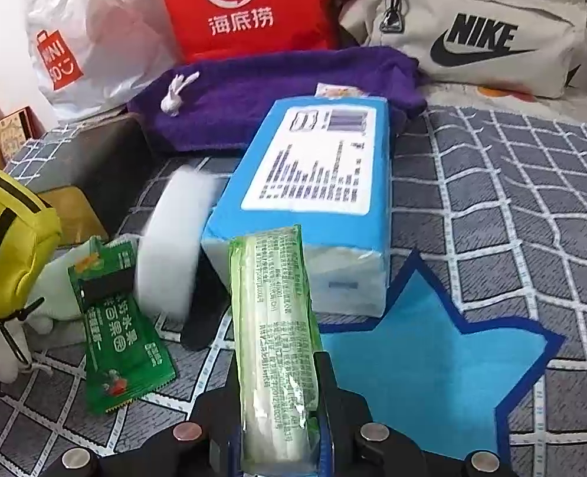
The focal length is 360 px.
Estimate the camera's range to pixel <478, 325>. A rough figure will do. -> 17 cm
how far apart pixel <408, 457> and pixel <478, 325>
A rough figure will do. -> 13 cm
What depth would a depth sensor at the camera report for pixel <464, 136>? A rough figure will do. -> 30 cm
